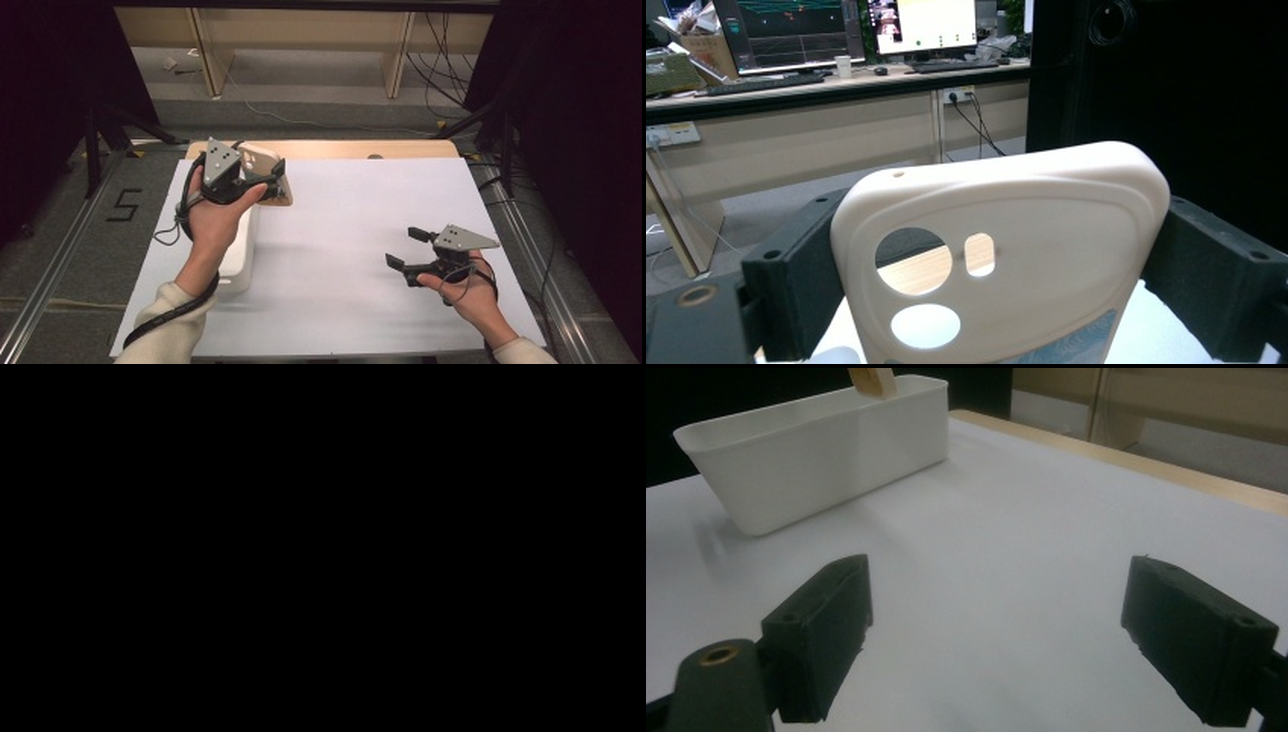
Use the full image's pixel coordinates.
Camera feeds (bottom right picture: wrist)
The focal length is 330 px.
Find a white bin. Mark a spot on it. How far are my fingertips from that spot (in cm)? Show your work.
Where the fingertips would meet: at (992, 568), depth: about 11.2 cm
White bin: at (819, 451), depth: about 32.5 cm
Forward = object depth - fingertip depth = 32.5 - 11.2 = 21.3 cm
Right of the fingertips: about -15.5 cm
Down from the fingertips: about -10.3 cm
Distance = sqrt(forward^2 + right^2 + down^2) = sqrt(21.3^2 + (-15.5)^2 + (-10.3)^2) = 28.3 cm
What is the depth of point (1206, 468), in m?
1.821
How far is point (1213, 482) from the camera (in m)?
0.400
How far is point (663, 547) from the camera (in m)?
0.324
